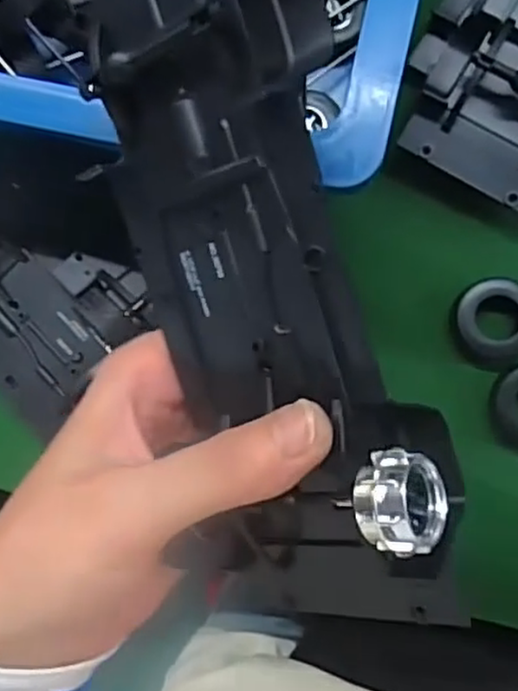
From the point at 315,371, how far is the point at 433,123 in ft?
0.584

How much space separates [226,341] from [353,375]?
40mm

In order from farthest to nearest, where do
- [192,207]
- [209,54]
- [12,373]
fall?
[12,373] > [192,207] > [209,54]

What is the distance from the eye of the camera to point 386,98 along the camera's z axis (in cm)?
22.9

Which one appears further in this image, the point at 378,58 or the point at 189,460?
the point at 378,58

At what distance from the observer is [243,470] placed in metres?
0.178

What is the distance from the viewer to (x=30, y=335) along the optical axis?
13.22 inches

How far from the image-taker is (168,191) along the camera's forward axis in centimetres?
19.5

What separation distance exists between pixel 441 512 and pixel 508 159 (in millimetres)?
196

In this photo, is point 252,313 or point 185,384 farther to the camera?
point 185,384

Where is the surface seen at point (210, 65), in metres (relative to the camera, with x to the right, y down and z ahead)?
(-0.013, -0.072, 0.174)

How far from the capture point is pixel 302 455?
6.89 inches

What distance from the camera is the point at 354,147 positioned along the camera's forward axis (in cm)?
23.0

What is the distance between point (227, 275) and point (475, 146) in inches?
6.81

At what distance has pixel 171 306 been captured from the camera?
209mm

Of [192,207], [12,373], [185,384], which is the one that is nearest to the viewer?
[192,207]

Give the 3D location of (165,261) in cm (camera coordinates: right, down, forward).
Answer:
(-2.8, -2.5, 20.5)

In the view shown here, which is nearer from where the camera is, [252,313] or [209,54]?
[209,54]

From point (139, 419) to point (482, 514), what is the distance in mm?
199

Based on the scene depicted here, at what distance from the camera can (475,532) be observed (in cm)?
33.8

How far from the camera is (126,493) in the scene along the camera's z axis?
17.7cm

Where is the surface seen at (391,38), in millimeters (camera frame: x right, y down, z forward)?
(45, -104, 230)

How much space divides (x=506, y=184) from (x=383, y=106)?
10.5 centimetres
